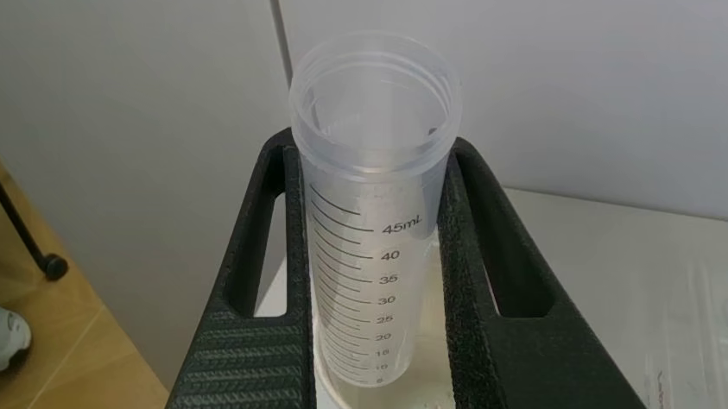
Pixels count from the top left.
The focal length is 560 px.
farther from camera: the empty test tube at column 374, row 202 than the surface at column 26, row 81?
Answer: no
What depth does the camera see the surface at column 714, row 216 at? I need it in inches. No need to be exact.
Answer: Around 14 inches.
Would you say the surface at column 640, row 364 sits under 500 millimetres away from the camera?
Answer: yes
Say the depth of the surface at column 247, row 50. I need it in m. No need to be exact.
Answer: Close to 0.37 metres.
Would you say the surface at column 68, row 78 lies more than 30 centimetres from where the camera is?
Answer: yes
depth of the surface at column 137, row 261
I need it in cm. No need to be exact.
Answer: Roughly 70 centimetres.
